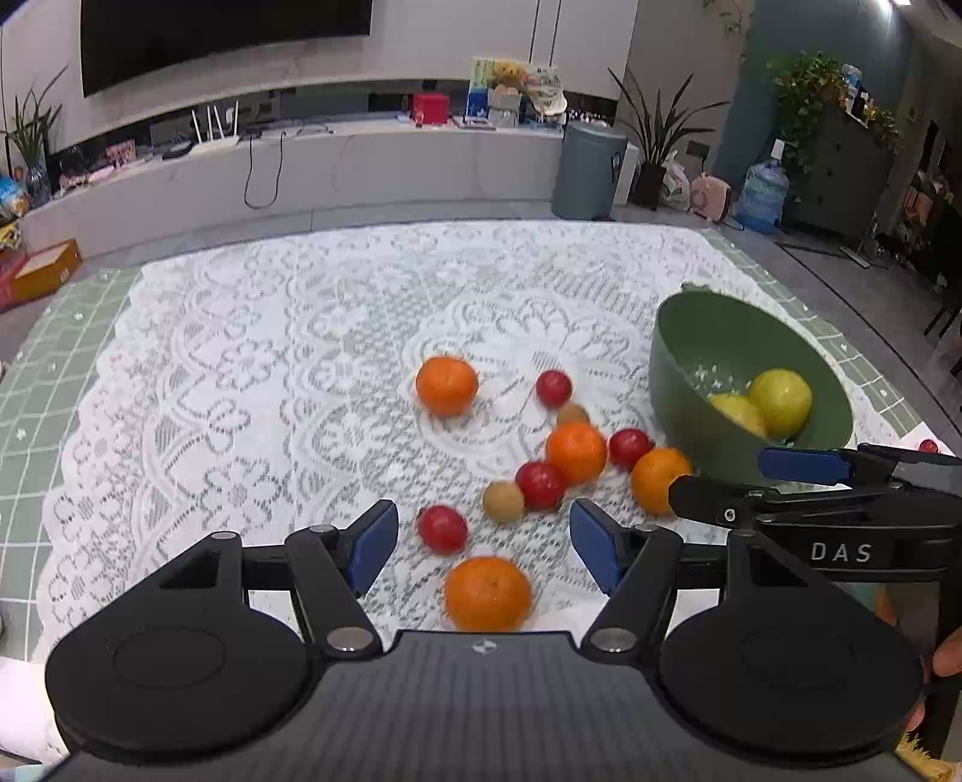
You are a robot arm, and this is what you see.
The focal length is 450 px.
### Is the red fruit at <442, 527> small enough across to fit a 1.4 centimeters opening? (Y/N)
N.

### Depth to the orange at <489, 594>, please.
8.4 inches.

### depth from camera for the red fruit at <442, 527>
10.1 inches.

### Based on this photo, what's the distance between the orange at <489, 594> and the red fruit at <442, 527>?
2.2 inches.

